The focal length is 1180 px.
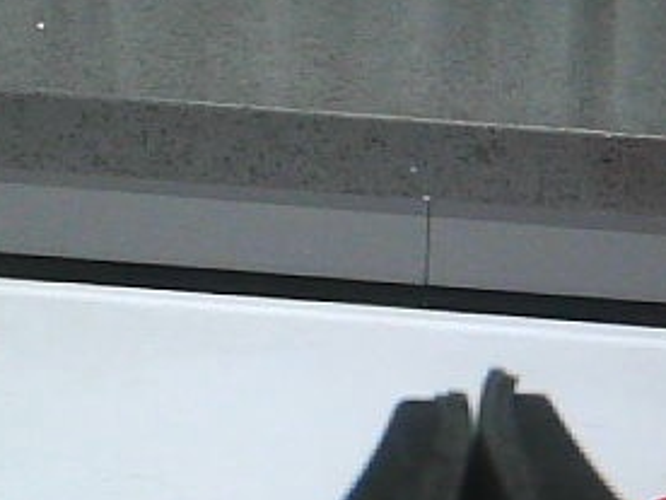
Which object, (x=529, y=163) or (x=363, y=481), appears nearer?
(x=363, y=481)

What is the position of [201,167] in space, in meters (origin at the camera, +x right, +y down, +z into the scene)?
(-0.061, -0.039, 0.566)

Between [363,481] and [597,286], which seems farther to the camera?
[597,286]

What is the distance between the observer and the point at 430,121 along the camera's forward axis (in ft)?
1.751

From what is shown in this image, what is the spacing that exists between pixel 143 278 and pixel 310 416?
0.151m

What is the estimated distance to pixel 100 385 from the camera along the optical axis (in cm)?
51.5

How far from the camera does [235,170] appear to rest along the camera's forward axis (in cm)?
56.3

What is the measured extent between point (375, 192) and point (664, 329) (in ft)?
0.504

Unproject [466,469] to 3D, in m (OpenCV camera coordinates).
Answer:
(0.012, 0.020, 0.109)

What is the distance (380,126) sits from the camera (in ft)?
1.769

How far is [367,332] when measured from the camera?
555mm

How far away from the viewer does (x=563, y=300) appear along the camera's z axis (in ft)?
1.887

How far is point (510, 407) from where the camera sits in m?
0.118

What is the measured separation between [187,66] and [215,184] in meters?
0.074

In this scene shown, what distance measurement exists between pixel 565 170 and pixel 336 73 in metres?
0.137

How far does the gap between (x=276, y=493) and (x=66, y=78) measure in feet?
0.808

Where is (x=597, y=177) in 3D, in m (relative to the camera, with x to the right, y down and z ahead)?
(0.120, -0.033, 0.530)

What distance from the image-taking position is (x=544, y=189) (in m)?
0.538

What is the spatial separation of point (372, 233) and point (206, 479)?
16.5 centimetres

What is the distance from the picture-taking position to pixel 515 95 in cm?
57.3
